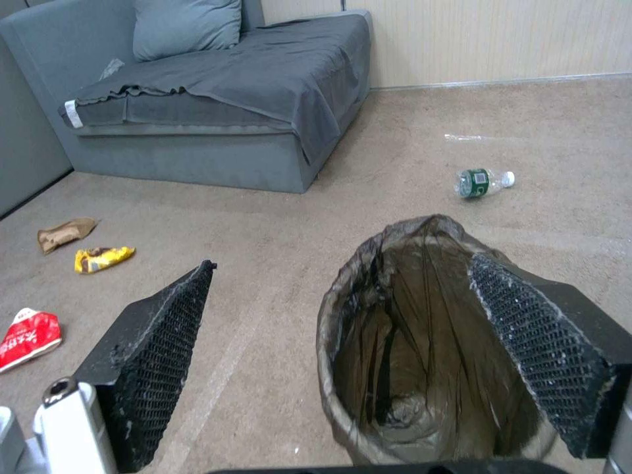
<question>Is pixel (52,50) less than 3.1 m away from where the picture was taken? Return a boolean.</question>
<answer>true</answer>
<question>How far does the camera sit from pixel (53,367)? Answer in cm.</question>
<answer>74.3</answer>
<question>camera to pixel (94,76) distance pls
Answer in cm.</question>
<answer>146.5</answer>
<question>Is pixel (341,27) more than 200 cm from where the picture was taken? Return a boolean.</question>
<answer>false</answer>
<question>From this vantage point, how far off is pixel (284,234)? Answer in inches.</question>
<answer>34.8</answer>
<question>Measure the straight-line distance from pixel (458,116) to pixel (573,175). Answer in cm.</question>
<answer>42.8</answer>
